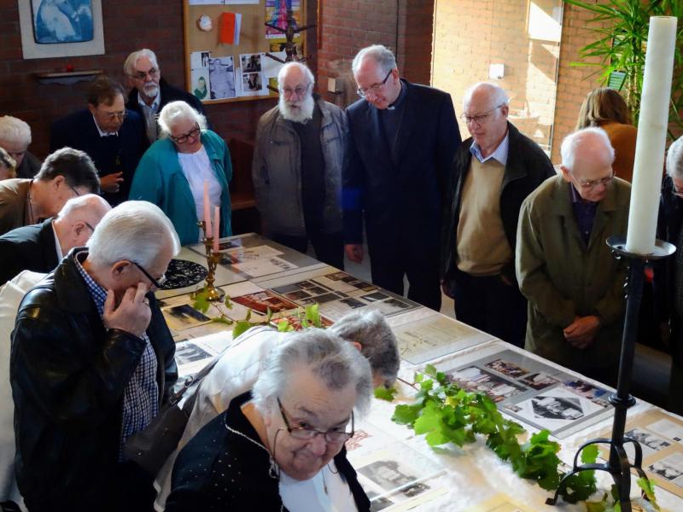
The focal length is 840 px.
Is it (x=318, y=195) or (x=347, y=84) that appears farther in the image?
(x=347, y=84)

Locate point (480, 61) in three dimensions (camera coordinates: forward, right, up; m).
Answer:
(8.32, 1.38, 1.93)

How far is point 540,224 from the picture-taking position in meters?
3.31

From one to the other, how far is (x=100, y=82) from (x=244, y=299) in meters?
2.16

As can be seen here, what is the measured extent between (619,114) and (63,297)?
10.6ft

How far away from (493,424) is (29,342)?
1.31 meters

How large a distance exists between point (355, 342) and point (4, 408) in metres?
0.97

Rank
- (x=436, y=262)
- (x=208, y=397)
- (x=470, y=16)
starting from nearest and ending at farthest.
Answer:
(x=208, y=397)
(x=436, y=262)
(x=470, y=16)

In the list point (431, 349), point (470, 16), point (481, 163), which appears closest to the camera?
point (431, 349)

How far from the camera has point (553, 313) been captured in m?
3.28

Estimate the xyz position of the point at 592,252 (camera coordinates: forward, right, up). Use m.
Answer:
(3.24, 0.97, 0.01)

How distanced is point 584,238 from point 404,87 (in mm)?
1586

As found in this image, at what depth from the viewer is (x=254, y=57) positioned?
21.7ft

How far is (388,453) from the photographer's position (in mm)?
2422

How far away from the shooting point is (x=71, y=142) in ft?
16.9

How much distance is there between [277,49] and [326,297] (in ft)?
12.0

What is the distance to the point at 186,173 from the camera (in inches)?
173

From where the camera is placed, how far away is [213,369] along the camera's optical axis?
2192 millimetres

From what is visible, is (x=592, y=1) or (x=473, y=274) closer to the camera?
(x=473, y=274)

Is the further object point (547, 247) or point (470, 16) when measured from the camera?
point (470, 16)

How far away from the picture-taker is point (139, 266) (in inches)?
84.9

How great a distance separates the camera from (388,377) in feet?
7.40

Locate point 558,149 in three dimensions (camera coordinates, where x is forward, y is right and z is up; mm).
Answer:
(7330, 1903, 931)
